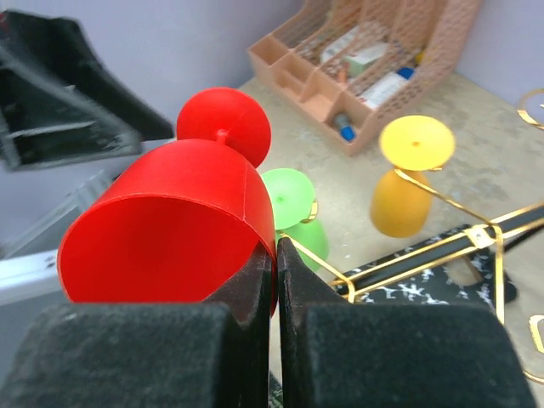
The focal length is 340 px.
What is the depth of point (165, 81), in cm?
72.2
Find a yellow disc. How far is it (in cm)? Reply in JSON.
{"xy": [416, 142], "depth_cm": 36.3}
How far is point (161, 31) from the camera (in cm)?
64.4
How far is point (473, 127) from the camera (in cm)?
67.2
